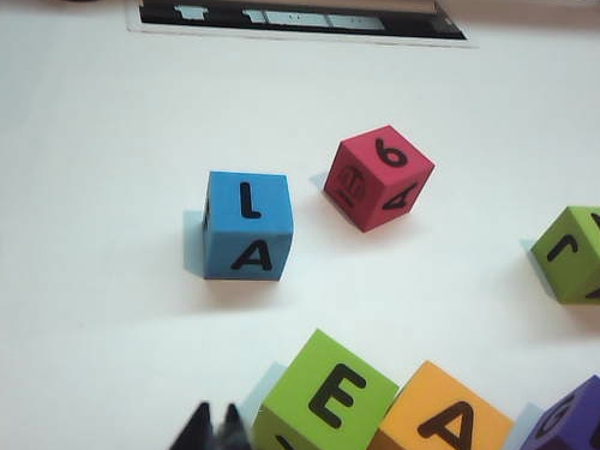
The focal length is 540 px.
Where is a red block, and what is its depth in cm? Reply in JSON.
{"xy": [379, 178], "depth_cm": 37.2}
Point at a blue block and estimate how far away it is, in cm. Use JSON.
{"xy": [249, 226], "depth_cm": 32.2}
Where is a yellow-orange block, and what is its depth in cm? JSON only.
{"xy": [444, 437], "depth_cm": 25.3}
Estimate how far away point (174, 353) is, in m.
0.313
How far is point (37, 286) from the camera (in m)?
0.327
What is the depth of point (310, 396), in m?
0.255
